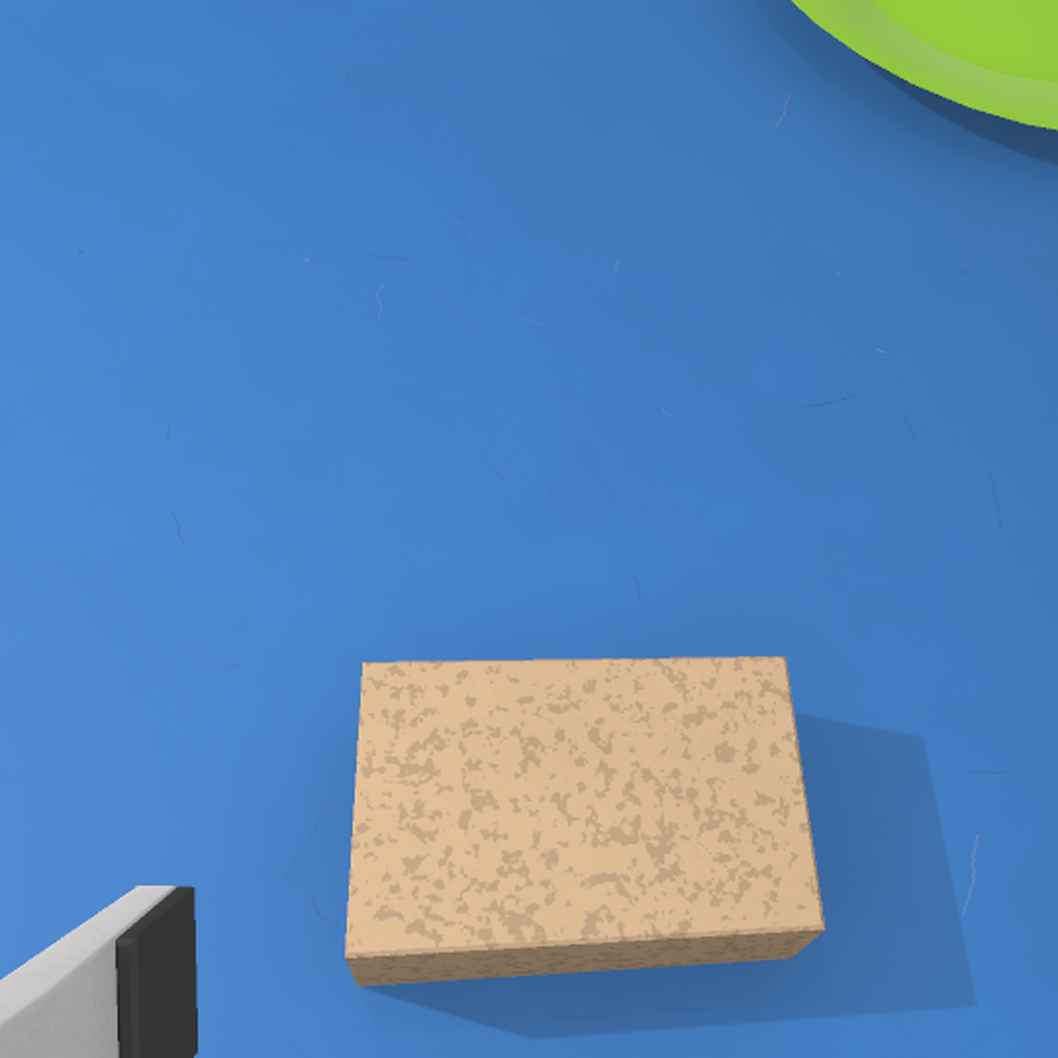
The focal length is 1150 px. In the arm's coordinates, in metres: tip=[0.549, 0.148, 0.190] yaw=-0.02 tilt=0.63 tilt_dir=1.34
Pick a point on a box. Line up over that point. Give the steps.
Box: at (577, 817)
Where the gripper would land if it went straight down: below the image
Gap right in the image ≈ -0.007 m
Gap up in the image ≈ 0.047 m
Image right, in the arm's axes = (cos(yaw), sin(yaw)) = (cos(-0.02), sin(-0.02)) = (1.000, -0.020)
Image up, in the arm's axes = (-sin(yaw), cos(yaw)) = (0.020, 1.000)
Move = gap right × image right + gap up × image up = -0.007 × (1.000, -0.020) + 0.047 × (0.020, 1.000) = (-0.006, 0.047) m
Target = tip + move = (0.549, 0.148) + (-0.006, 0.047) = (0.543, 0.195) m
Length of the move = √((-0.006)² + 0.047²) = 0.047 m
Lined up already (within 0.02 m)? 0.047 ≥ 0.02, so no
